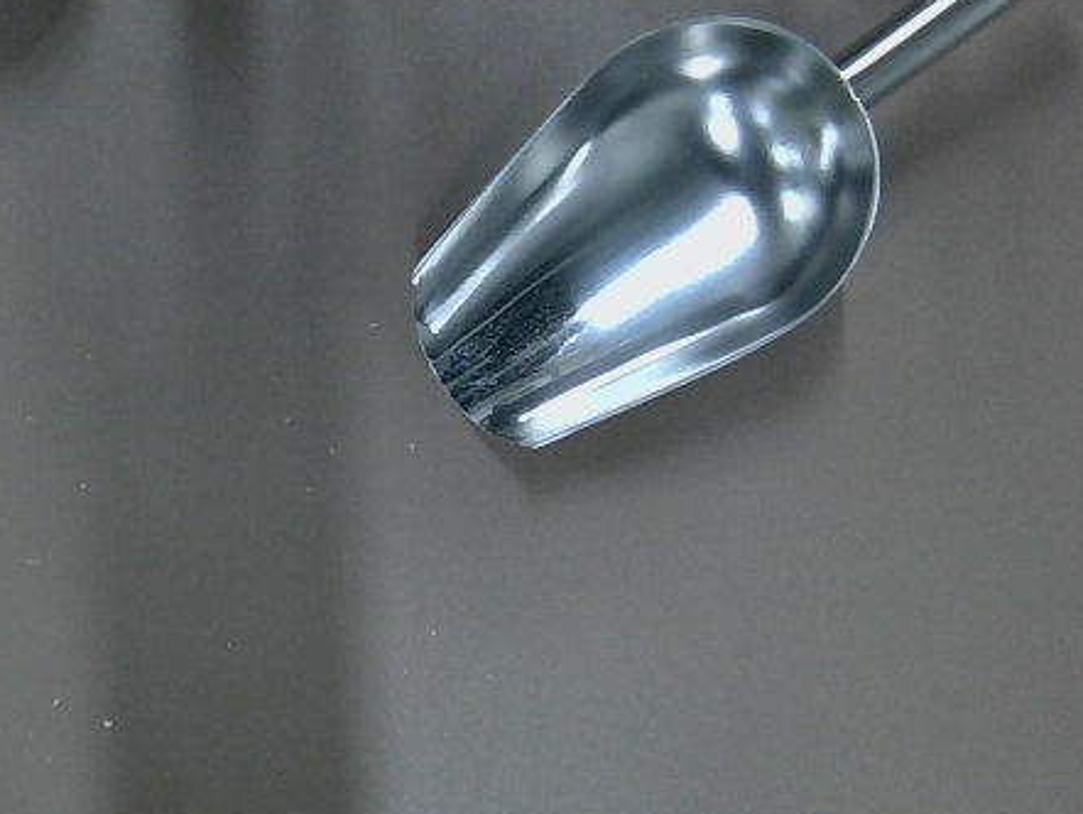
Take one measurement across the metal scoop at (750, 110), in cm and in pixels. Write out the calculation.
Real size ≈ 8.4 cm
Edges: (669, 29), (871, 232)
Size in pixels = sqrt((871 - 669)^2 + (232 - 29)^2) = 286 px
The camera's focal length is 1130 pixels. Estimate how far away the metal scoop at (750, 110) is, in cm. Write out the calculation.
Depth = focal length * real size / size in pixels = 1130 * 8.4 / 286 = 33.2 cm
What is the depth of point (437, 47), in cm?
37.9
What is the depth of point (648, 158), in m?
0.34
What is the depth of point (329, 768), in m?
0.39
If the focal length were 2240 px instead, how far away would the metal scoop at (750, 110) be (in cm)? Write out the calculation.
Depth = focal length * real size / size in pixels = 2240 * 8.4 / 286 = 65.8 cm
